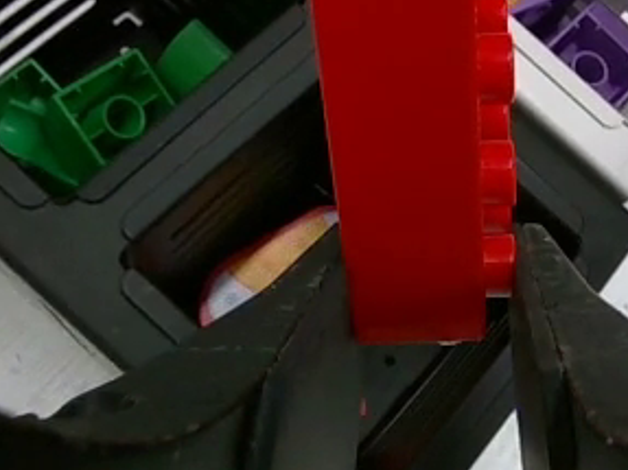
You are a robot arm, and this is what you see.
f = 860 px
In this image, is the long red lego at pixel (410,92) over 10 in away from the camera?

no

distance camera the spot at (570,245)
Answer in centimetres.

20.7 cm

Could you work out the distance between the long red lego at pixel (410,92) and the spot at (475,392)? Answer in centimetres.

10.3 cm

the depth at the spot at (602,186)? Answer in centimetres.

20.9 cm

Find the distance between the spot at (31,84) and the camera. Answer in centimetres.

28.7 cm

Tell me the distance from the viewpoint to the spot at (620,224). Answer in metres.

0.206 m

